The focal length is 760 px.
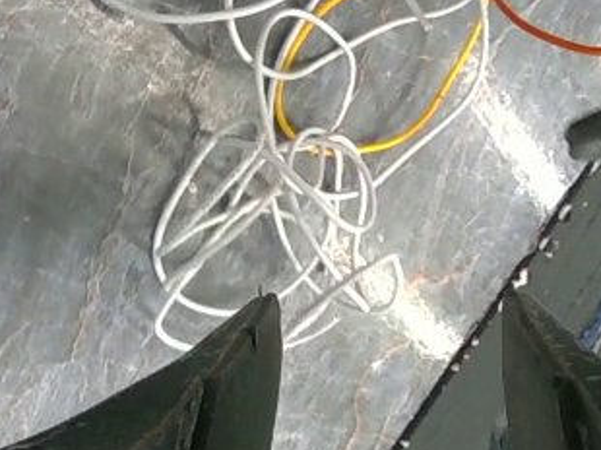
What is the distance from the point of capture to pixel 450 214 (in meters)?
0.250

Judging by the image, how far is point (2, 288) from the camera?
176mm

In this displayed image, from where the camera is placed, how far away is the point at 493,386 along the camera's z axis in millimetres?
284

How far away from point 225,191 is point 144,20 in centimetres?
4.7

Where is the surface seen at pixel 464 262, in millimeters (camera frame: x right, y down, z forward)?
(57, 13, 260)

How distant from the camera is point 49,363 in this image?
187 mm

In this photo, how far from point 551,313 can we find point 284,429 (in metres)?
0.124

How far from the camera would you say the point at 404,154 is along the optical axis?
22.4cm

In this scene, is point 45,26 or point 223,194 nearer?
point 45,26

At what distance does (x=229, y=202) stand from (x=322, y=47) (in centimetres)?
4.9

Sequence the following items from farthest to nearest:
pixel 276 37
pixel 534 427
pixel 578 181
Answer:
pixel 578 181 → pixel 276 37 → pixel 534 427

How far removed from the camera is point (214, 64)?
7.45 inches

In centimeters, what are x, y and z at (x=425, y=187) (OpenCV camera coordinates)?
(4.0, -1.2, 24.0)

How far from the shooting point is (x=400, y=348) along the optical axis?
0.253 metres

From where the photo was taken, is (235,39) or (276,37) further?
(276,37)

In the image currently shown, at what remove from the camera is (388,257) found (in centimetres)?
23.0

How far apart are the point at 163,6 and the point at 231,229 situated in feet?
0.193
